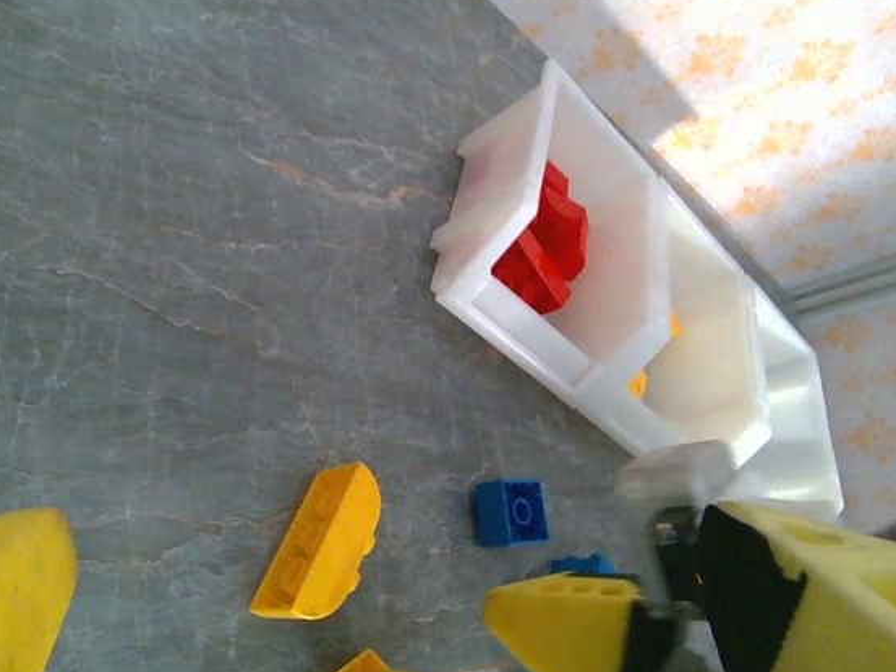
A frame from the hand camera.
Operator: If the gripper traveled in a straight line from the camera to each object, which trip would be shorter, the small red plastic building brick @ <545, 259> or the curved yellow lego @ <313, 569>?
Robot: the curved yellow lego
Operator: Listing the small red plastic building brick @ <545, 259> and the curved yellow lego @ <313, 569> by position from left to right, someone accidentally reversed the order. Which ended up first, the curved yellow lego @ <313, 569> or the small red plastic building brick @ <545, 259>?
Robot: the small red plastic building brick
Operator: When passing the curved yellow lego @ <313, 569> over to the small red plastic building brick @ <545, 259>, does the object travel rightward in the photo?
Robot: yes
